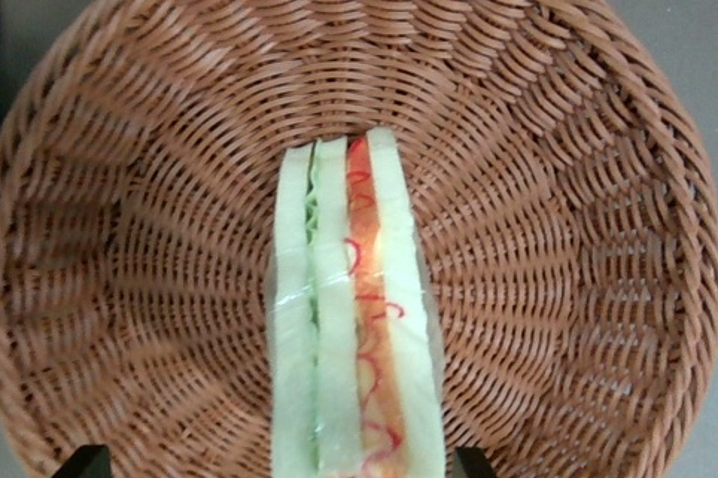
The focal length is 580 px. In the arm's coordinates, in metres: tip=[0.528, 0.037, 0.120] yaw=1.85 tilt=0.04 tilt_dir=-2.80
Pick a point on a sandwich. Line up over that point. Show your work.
Sandwich: at (355, 353)
Spot straight below the gripper: (285, 454)
Offset right in the image ≈ 0.021 m
Offset up in the image ≈ 0.024 m
Image right, in the arm's axes = (cos(yaw), sin(yaw)) = (cos(1.85), sin(1.85)) = (-0.276, 0.961)
Image up, in the arm's axes = (-sin(yaw), cos(yaw)) = (-0.961, -0.276)
Move = offset right × image right + offset up × image up = 0.021 × (-0.276, 0.961) + 0.024 × (-0.961, -0.276) = (-0.029, 0.014) m
Target = tip + move = (0.528, 0.037) + (-0.029, 0.014) = (0.499, 0.051) m
Length of the move = √((-0.029)² + 0.014²) = 0.032 m
Lined up already (within 0.02 m)? 0.032 ≥ 0.02, so no
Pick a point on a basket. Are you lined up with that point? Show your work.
Basket: at (118, 173)
Spot straight below the gripper: (285, 454)
Offset right in the image ≈ -0.080 m
Offset up in the image ≈ 0.084 m
Image right, in the arm's axes = (cos(yaw), sin(yaw)) = (cos(1.85), sin(1.85)) = (-0.276, 0.961)
Image up, in the arm's axes = (-sin(yaw), cos(yaw)) = (-0.961, -0.276)
Move = offset right × image right + offset up × image up = -0.080 × (-0.276, 0.961) + 0.084 × (-0.961, -0.276) = (-0.059, -0.100) m
Target = tip + move = (0.528, 0.037) + (-0.059, -0.100) = (0.469, -0.063) m
Length of the move = √((-0.059)² + (-0.100)²) = 0.116 m
Lined up (within 0.02 m)? 0.116 ≥ 0.02, so no
